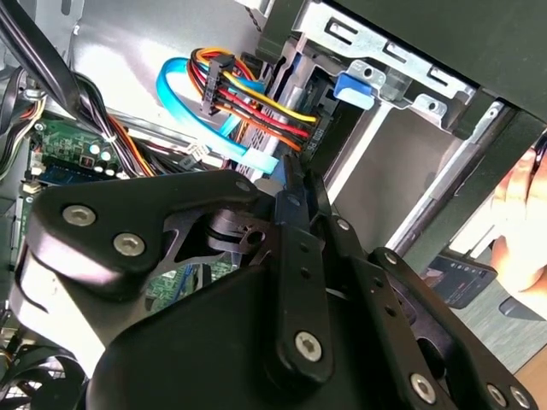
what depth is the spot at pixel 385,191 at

The depth is 23.1 centimeters.

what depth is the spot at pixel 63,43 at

The depth is 20.2 centimeters.

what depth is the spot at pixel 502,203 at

The depth is 37.3 centimeters.

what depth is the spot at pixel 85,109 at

The depth is 20.9 centimeters.

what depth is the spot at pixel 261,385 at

The depth is 6.1 centimeters.

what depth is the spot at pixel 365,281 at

The depth is 9.0 centimeters.

